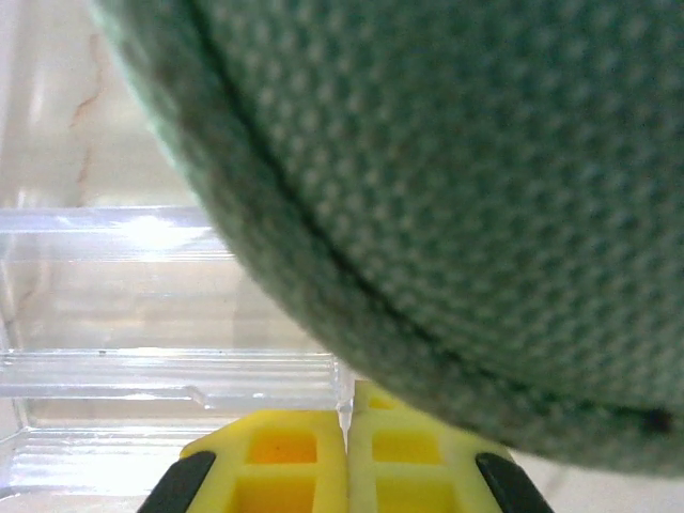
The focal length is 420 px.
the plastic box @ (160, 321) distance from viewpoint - 0.127 m
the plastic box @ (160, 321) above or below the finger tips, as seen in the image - Above
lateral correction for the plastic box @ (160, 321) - Left
